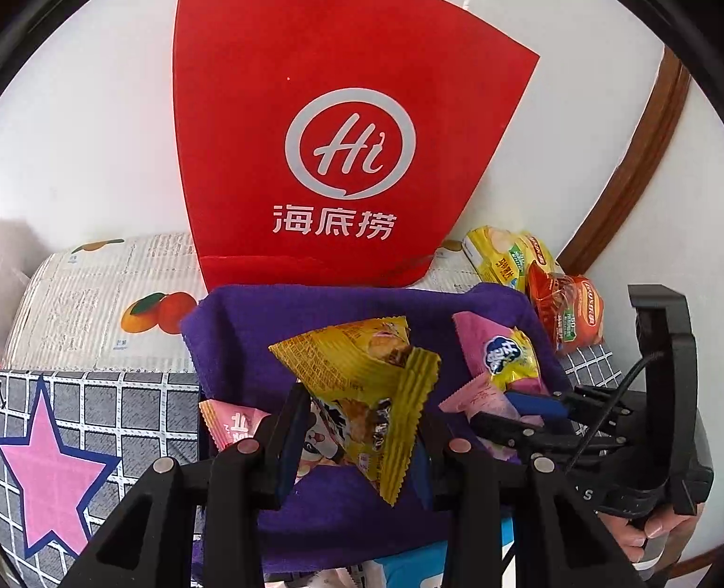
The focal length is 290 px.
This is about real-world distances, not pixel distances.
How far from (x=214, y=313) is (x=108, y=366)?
120mm

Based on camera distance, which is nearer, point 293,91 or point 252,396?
point 293,91

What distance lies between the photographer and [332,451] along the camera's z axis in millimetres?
157

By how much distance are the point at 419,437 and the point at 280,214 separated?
0.18m

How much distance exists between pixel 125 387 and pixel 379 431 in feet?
0.70

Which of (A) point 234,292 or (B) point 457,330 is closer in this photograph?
(A) point 234,292

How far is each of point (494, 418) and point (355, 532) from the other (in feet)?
0.40

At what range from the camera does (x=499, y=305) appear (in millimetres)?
295

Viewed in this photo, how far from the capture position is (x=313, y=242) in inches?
9.06

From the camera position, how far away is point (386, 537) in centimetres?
14.2

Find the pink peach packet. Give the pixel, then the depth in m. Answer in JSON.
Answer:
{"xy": [479, 400], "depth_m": 0.194}

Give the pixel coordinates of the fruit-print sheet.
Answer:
[99,311]

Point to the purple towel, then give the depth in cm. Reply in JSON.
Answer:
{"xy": [245, 335], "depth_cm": 21.9}

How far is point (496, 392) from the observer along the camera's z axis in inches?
7.81

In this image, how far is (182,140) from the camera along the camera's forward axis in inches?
5.28

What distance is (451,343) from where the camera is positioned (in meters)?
0.26

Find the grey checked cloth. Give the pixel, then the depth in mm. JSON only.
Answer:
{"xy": [132, 400], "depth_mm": 162}

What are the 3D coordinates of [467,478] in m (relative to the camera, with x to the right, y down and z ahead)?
(0.028, 0.047, 0.060)

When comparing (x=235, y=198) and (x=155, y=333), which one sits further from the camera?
(x=155, y=333)

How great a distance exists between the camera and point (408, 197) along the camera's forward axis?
0.691ft

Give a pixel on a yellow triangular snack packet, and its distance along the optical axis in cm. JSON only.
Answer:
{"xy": [357, 367], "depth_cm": 8.9}

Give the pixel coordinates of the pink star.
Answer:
[52, 457]

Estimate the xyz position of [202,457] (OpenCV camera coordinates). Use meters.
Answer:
(-0.098, 0.099, 0.136)
